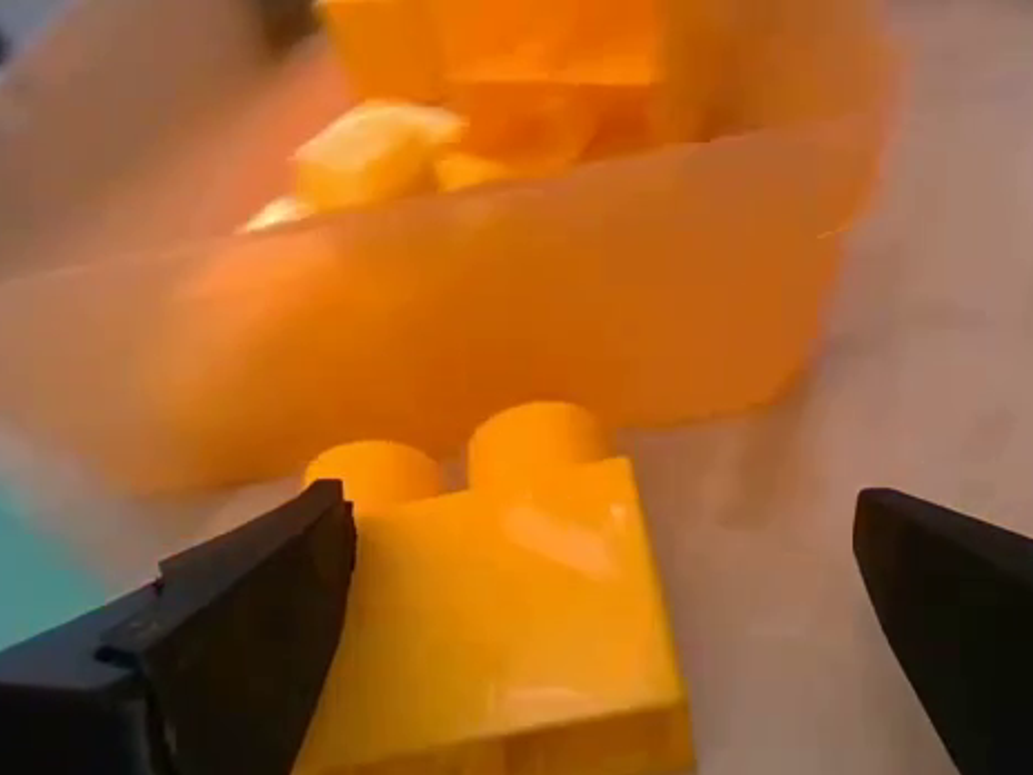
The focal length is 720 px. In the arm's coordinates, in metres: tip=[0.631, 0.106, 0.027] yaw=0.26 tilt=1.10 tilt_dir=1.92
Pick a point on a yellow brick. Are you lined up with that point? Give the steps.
Yellow brick: at (486, 613)
Where the gripper would land if it went straight down: (604, 533)
Error right in the image ≈ -0.017 m
Error up in the image ≈ -0.012 m
Image right, in the arm's axes = (cos(yaw), sin(yaw)) = (cos(0.26), sin(0.26)) = (0.966, 0.257)
Image up, in the arm's axes = (-sin(yaw), cos(yaw)) = (-0.257, 0.966)
Move = error right × image right + error up × image up = -0.017 × (0.966, 0.257) + (-0.012) × (-0.257, 0.966) = (-0.013, -0.016) m
New position = tip + move = (0.631, 0.106) + (-0.013, -0.016) = (0.618, 0.090) m
Distance to move = √((-0.013)² + (-0.016)²) = 0.021 m
Lined up (within 0.02 m)? 0.021 ≥ 0.02, so no
